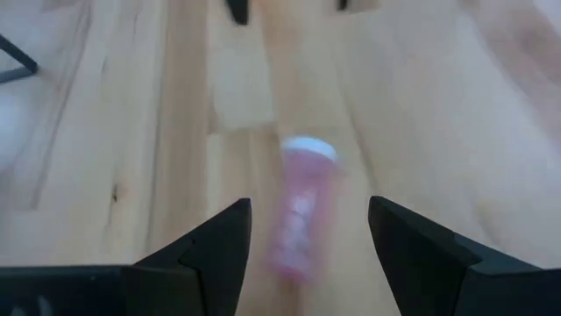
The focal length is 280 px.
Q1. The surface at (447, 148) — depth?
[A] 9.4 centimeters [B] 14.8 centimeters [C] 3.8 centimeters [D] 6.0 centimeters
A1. B

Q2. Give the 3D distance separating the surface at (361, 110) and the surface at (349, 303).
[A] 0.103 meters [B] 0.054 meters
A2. A

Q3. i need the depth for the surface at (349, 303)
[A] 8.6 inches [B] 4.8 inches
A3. B

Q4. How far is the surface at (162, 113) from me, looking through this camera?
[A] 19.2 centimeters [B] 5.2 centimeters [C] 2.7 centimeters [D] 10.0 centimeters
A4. A

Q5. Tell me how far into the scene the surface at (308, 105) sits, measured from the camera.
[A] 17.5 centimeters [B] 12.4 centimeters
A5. A

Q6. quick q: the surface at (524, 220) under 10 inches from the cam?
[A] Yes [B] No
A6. A

